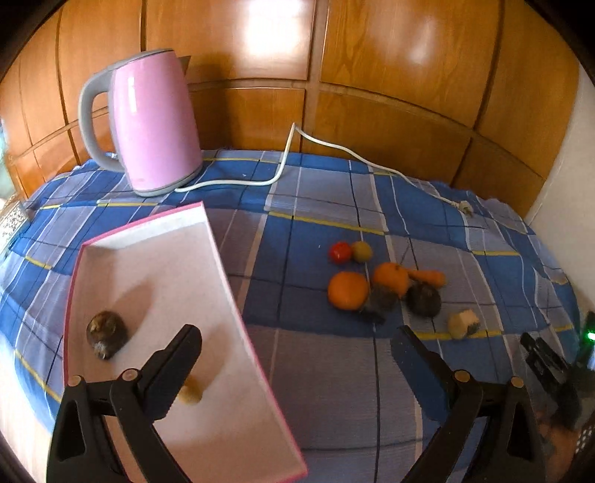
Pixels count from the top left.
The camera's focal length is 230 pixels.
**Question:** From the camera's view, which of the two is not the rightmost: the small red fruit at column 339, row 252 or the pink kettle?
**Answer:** the pink kettle

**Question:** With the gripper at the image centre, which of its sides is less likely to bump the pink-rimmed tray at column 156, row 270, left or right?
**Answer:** right

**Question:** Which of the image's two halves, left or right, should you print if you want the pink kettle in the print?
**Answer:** left

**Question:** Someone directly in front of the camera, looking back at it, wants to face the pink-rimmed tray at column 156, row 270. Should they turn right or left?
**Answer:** right

